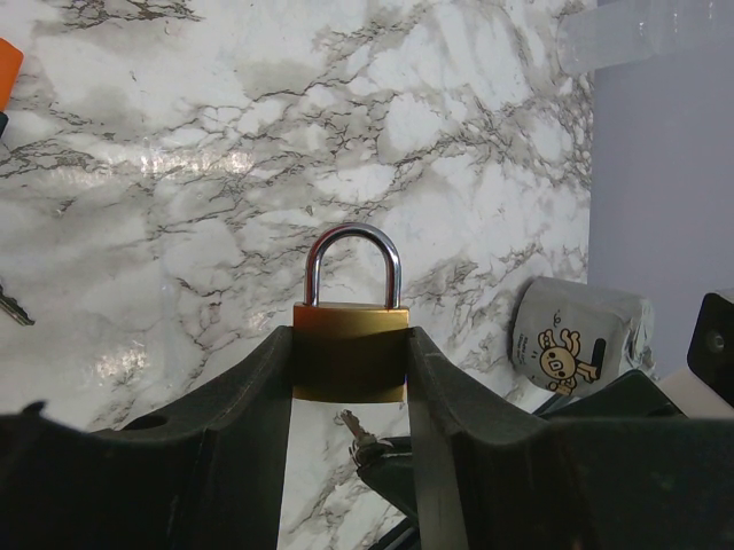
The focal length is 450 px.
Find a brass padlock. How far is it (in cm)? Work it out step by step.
Pixel: (350, 354)
Edge pixels: (348, 401), (353, 224)
Size in the image = √((353 - 348)² + (401 - 224)²) = 177 px
Physical size ≈ 5.5 cm
Depth = focal length × physical size / size in the image = 450 × 5.5 / 177 = 14.0 cm
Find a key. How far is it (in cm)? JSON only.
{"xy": [8, 304], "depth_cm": 18.3}
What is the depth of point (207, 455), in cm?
6.4
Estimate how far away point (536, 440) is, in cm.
3.8
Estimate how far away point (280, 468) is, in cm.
11.4
